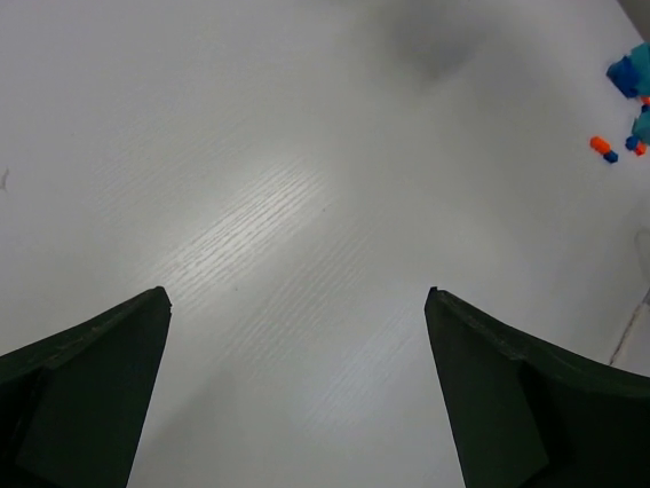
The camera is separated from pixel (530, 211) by 464 mm.
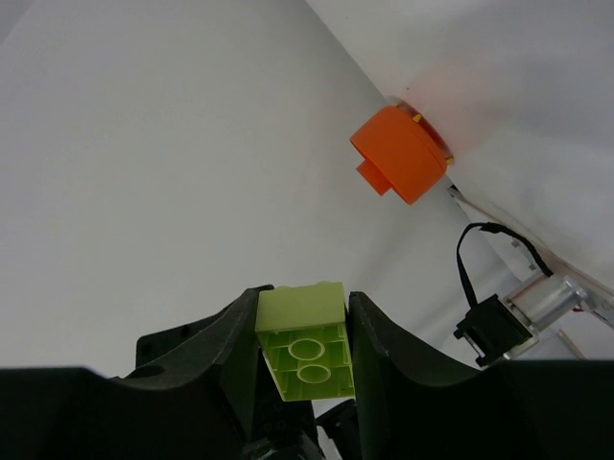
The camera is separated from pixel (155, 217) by 777 mm.
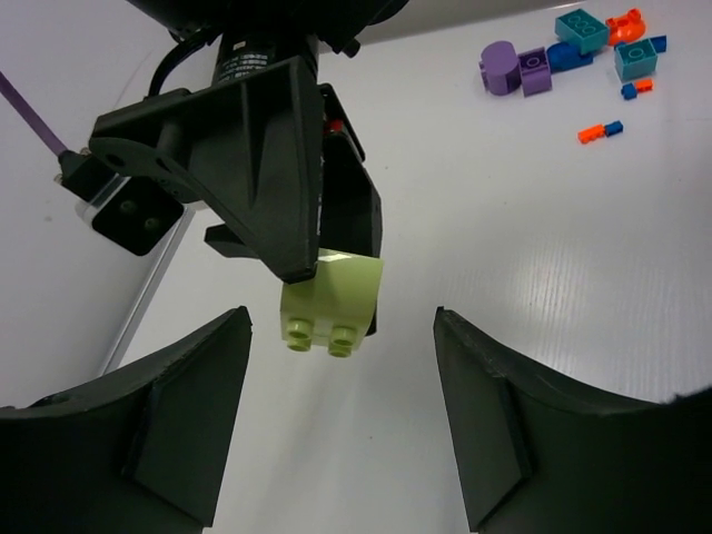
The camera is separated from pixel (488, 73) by 520 mm.
